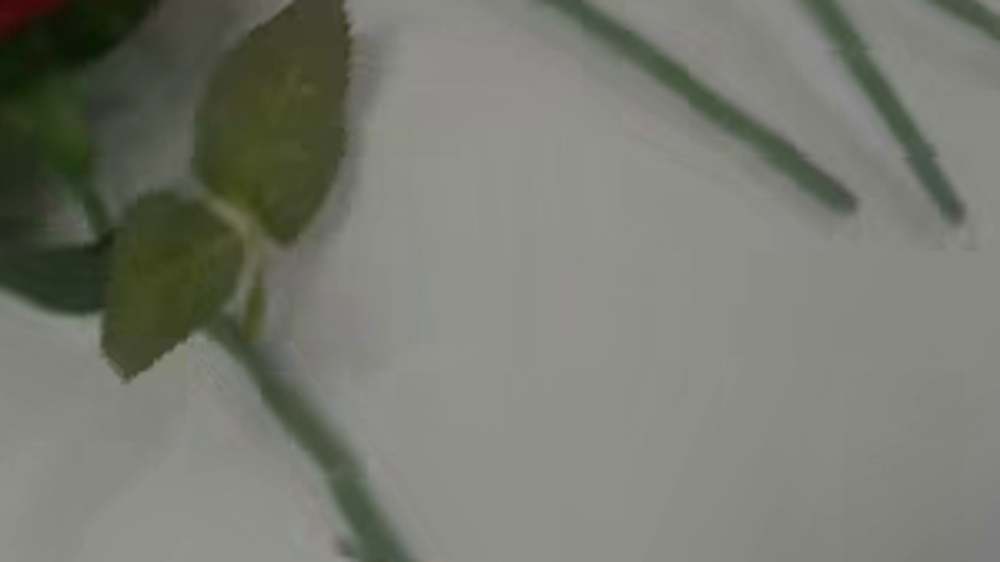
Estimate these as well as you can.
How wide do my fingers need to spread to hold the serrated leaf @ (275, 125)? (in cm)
2.9
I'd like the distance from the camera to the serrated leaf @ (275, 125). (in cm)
27.3
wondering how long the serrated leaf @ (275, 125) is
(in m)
0.045
